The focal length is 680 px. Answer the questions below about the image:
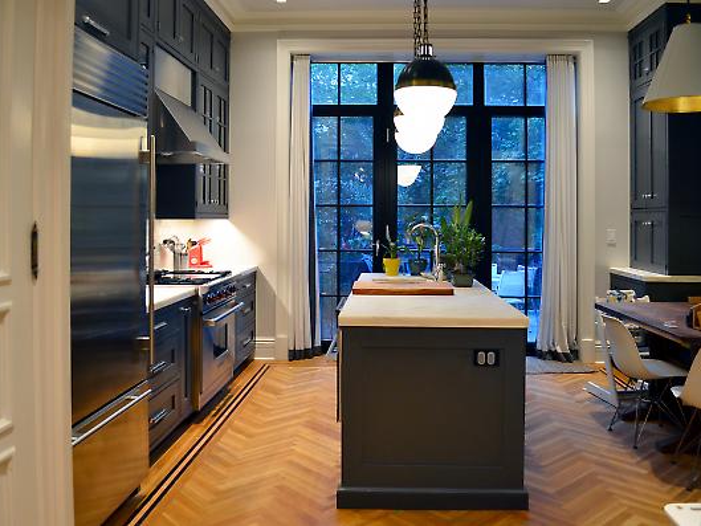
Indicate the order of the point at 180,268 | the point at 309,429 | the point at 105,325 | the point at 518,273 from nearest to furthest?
the point at 105,325 → the point at 309,429 → the point at 180,268 → the point at 518,273

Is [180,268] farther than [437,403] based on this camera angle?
Yes

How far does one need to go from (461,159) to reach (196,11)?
2.88m

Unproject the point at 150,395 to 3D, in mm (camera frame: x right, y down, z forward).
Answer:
(-990, 656, 3368)

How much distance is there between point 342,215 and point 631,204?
2.74 meters

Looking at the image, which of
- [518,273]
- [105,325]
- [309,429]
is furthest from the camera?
[518,273]

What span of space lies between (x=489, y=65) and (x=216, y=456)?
4719 millimetres

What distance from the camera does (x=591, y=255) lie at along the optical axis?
641cm

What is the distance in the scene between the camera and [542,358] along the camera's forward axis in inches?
259

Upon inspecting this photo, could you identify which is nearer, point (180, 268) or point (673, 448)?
point (673, 448)

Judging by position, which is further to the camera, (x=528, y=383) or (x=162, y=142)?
(x=528, y=383)

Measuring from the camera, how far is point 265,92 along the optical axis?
6.50 meters

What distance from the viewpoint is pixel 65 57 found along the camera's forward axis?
1.91m

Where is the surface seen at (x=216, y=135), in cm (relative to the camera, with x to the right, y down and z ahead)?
(-118, -112, 598)

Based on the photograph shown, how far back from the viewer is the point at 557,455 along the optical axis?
12.8ft

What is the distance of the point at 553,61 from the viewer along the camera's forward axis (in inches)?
254

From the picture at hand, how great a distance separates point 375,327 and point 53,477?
4.97ft

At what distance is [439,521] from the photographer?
299cm

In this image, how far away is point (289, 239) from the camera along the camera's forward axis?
6.49 metres

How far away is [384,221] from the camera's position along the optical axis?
6.77 m

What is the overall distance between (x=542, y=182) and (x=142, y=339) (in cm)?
476

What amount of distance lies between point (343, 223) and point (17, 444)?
202 inches

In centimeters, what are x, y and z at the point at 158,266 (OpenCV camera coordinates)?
(-152, 3, 538)
